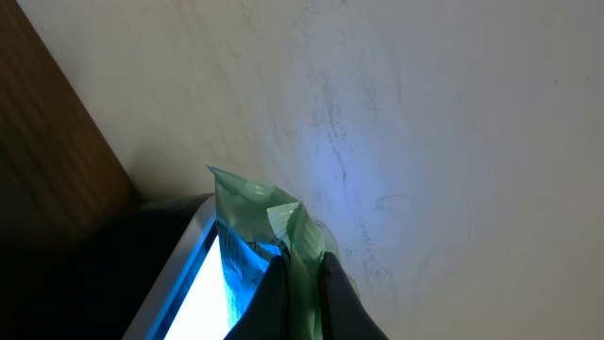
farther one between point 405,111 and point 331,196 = point 331,196
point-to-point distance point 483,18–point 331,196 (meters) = 0.132
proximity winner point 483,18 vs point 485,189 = point 483,18
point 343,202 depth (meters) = 0.211
